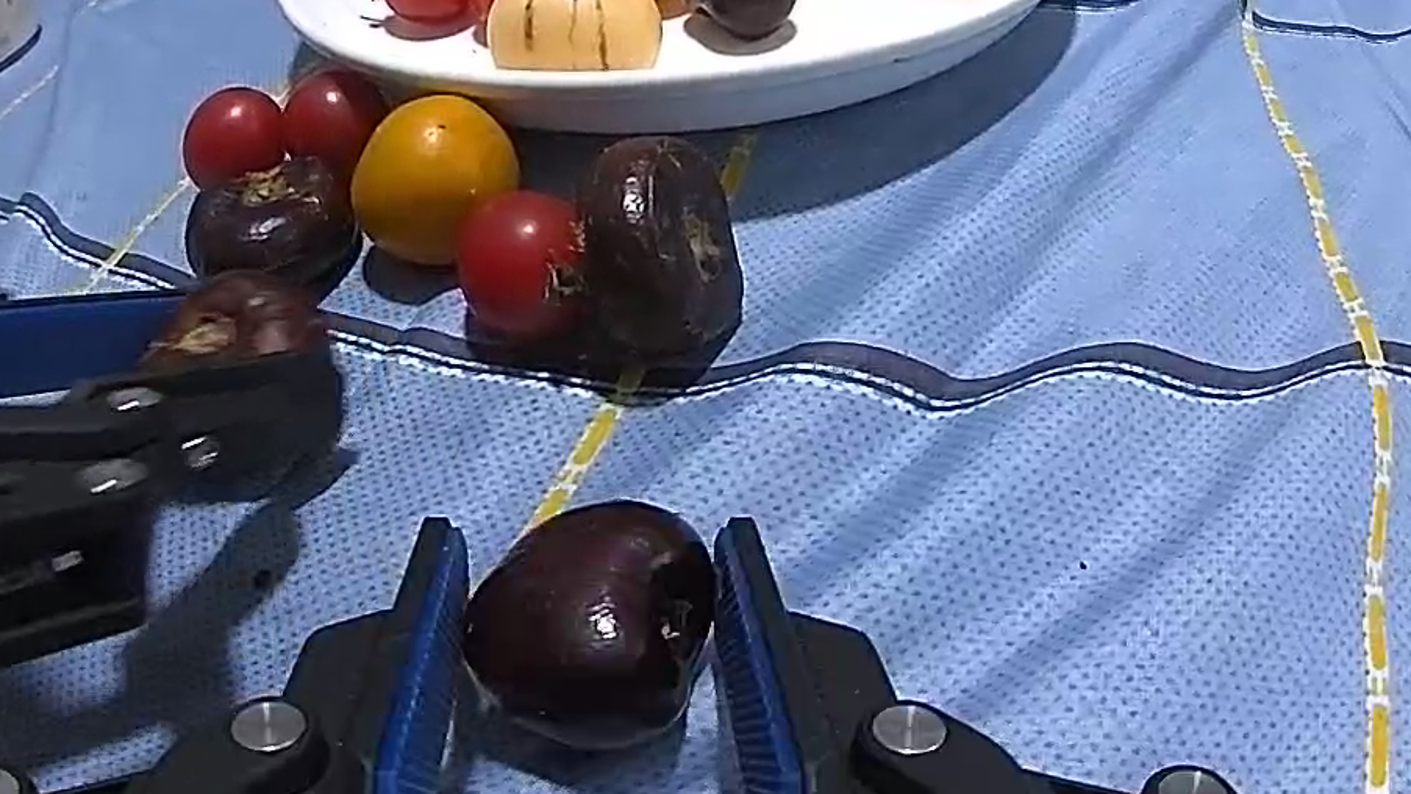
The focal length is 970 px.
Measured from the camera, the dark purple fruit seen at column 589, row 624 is 10.9cm away.
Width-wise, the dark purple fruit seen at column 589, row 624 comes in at 2.8cm.
